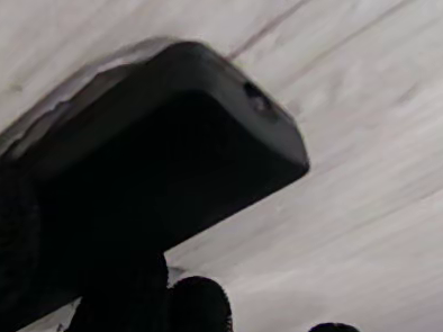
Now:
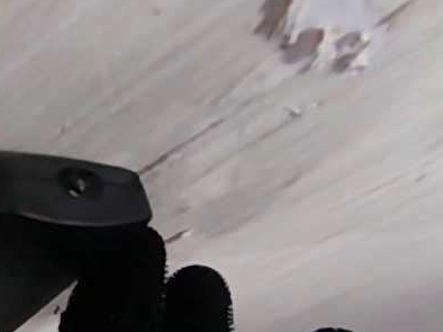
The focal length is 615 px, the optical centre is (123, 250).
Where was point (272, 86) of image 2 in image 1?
out of view
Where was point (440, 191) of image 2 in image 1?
out of view
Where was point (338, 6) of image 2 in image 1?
out of view
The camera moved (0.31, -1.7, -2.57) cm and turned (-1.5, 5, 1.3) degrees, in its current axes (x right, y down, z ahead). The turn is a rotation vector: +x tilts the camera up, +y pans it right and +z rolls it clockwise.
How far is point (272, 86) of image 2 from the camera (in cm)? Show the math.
In image 1: out of view, so can't triangulate
Depth ≈ 10.9 cm
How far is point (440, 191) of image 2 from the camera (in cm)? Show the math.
In image 1: out of view, so can't triangulate
Depth ≈ 17.3 cm
